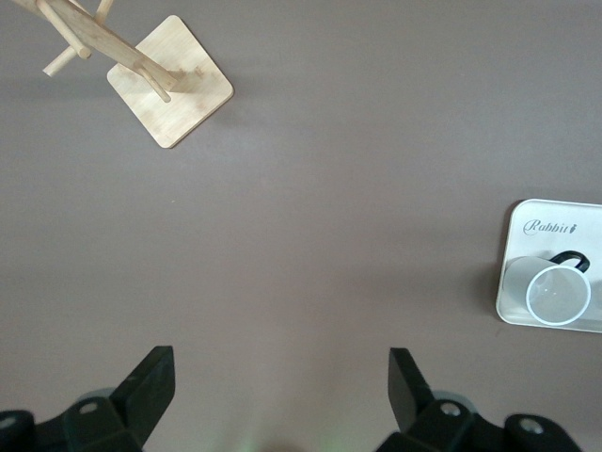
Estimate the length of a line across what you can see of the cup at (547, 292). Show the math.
Physical span ≈ 10.3 cm
Edges: (545, 259), (549, 325)
Apparent span = sqrt((549 - 545)^2 + (325 - 259)^2) = 66 px
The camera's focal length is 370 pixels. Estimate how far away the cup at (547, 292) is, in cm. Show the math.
Depth = focal length * physical span / apparent span = 370 * 10.3 / 66 = 57.7 cm
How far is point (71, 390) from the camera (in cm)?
70.4
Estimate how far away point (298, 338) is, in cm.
66.8
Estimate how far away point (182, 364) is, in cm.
68.6
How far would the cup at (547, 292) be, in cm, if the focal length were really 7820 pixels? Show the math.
Depth = focal length * physical span / apparent span = 7820 * 10.3 / 66 = 1220.4 cm
